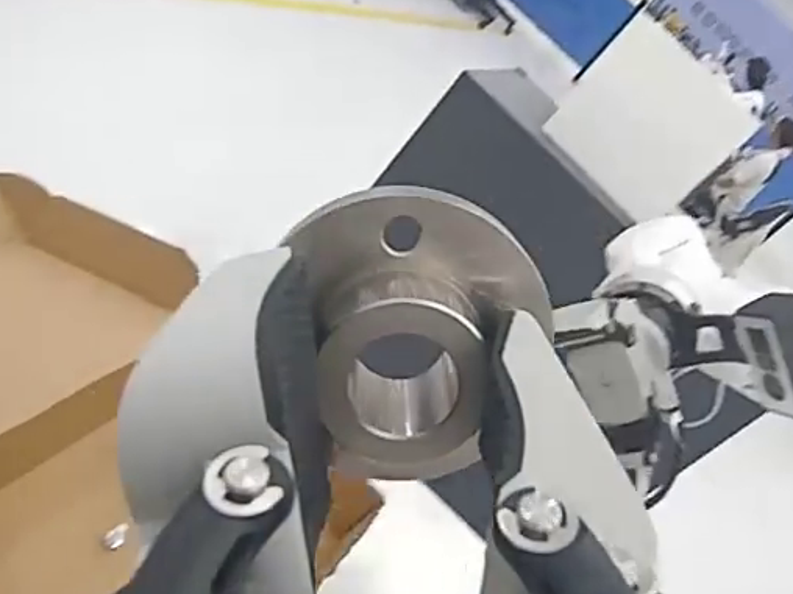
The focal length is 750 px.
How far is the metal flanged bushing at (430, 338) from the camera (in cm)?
13.7
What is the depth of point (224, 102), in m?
2.726
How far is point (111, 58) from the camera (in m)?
2.425
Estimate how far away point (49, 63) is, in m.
2.183
